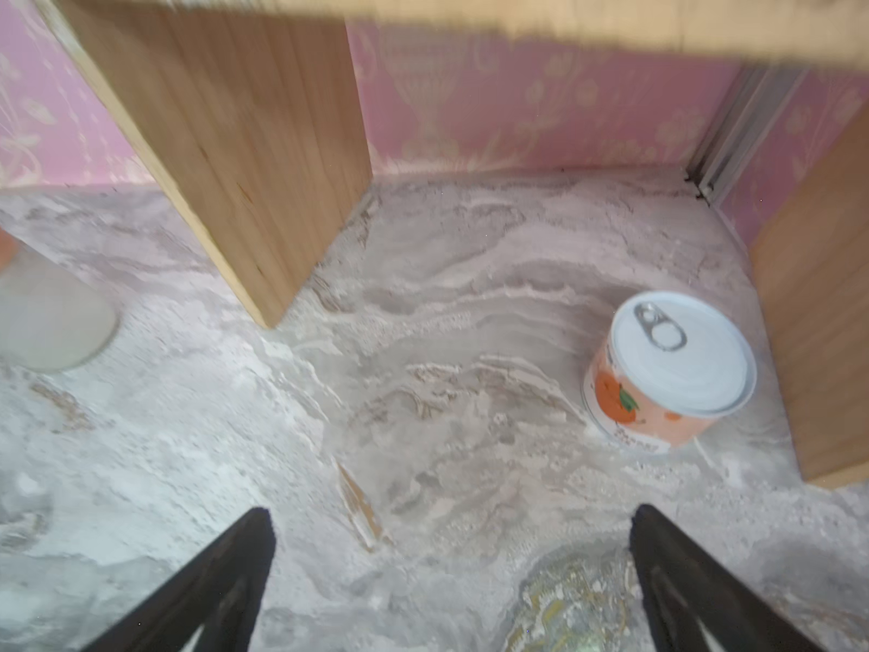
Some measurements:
The small can near (671,374) left of the gripper?

Nope.

What is the distance between the camera and the small can near (671,374)? I need it in m. Round it.

Looks like 0.20 m.

How far does the hand need to go straight ahead to be even with the bottle near (19,302)? I need it in m. Round it.

0.15 m along the approach axis.

